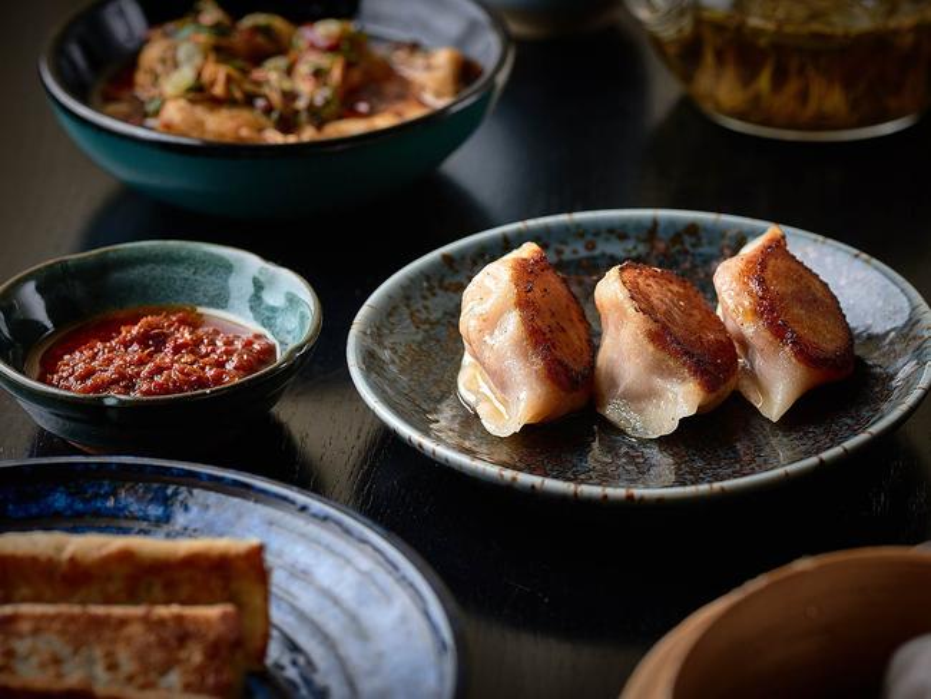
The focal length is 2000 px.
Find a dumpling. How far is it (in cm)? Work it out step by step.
Pixel: (781, 324)
Endpoints: (754, 241), (804, 393)
Size in pixels = √((804 - 754)² + (393 - 241)²) = 160 px
True size ≈ 5.2 cm
Depth = focal length × true size / size in pixels = 2000 × 5.2 / 160 = 65.0 cm
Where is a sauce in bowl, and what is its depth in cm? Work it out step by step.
Pixel: (153, 353)
Endpoints: (39, 361), (274, 347)
Size in pixels = √((274 - 39)² + (361 - 347)²) = 235 px
True size ≈ 7.7 cm
Depth = focal length × true size / size in pixels = 2000 × 7.7 / 235 = 65.5 cm
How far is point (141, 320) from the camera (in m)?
0.67
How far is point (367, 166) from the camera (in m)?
0.76
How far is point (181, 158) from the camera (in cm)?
74.5
